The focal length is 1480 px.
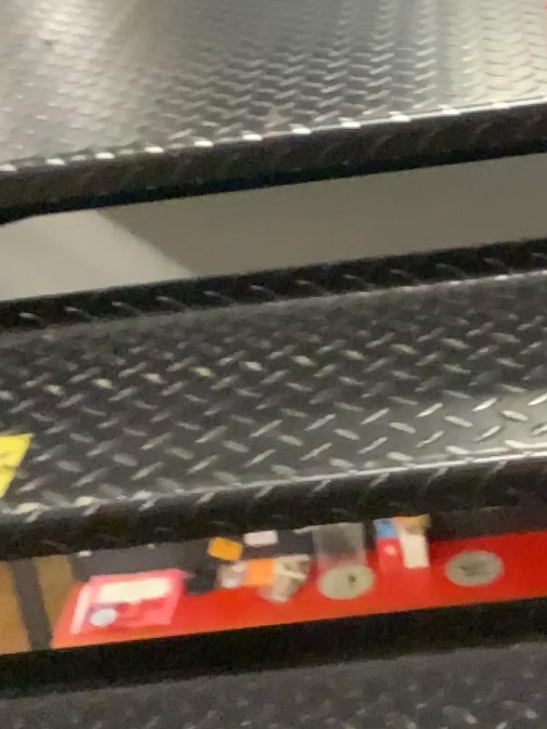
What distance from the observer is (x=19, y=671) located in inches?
48.7

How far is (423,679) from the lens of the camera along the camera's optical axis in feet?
3.80

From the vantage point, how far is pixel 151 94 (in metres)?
1.46

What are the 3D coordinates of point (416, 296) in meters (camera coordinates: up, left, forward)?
(0.06, -0.13, 1.34)

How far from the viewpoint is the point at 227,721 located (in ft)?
3.79

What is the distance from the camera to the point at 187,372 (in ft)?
4.24

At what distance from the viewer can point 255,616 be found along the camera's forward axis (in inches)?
47.3

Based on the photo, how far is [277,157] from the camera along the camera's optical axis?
132 cm

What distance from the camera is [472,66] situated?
4.57ft

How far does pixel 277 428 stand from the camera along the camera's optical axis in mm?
1192

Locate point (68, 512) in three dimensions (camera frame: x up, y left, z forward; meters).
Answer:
(-0.11, 0.15, 1.15)
